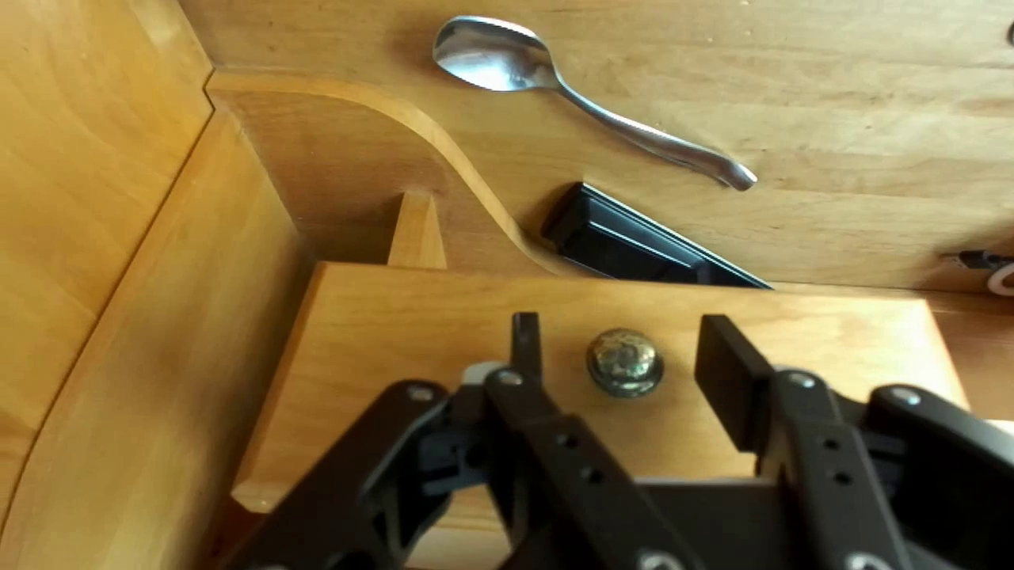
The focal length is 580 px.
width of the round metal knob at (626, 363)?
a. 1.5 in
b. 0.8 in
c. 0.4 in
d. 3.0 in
b
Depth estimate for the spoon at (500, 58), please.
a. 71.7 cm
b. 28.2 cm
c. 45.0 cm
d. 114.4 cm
b
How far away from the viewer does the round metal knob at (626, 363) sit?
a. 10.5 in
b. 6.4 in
b
